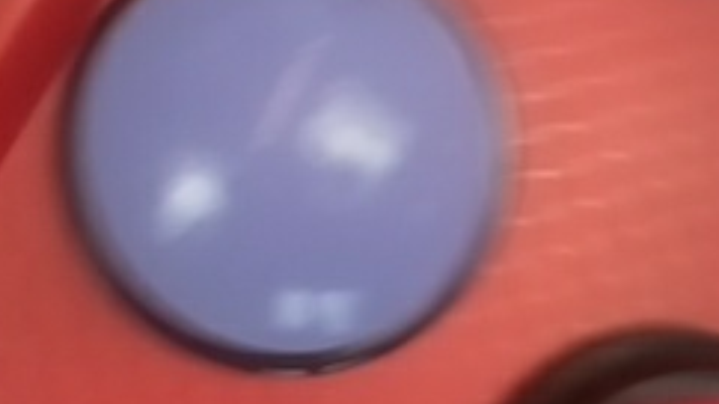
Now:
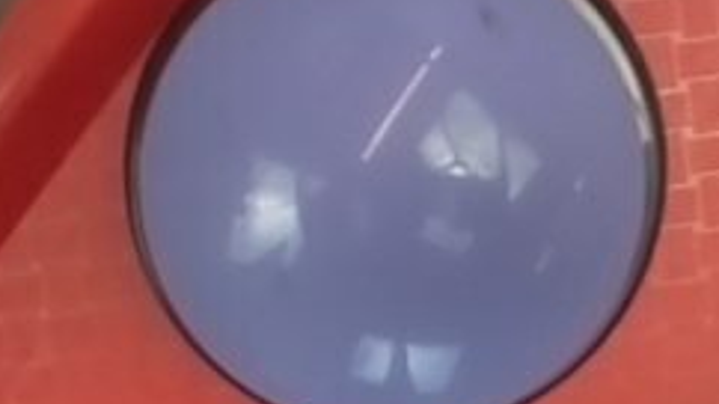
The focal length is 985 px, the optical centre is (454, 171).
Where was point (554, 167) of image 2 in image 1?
[415, 132]
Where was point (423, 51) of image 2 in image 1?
[304, 44]
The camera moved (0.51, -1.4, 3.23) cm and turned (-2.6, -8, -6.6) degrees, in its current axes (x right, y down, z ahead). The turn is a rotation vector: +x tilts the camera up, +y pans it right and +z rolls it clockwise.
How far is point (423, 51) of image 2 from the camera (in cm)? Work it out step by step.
Match in image 1: (304, 44)
Lens distortion: small
With the camera's turn undone = (304, 44) rotated by (2.6, 8, 6.6) degrees = (460, -9)
Shift in y = -9 - 51 = -60 px
Pixels from centre = -9 - 171 = -180 px
Depth = (focal length × move down - pixels from centre × move ahead) / shift = (985 × (-1.4) - (-180) × 3.23) / (-60) = (-1379 - (-581.4)) / (-60) = -797.6 / (-60) = 13.3 cm
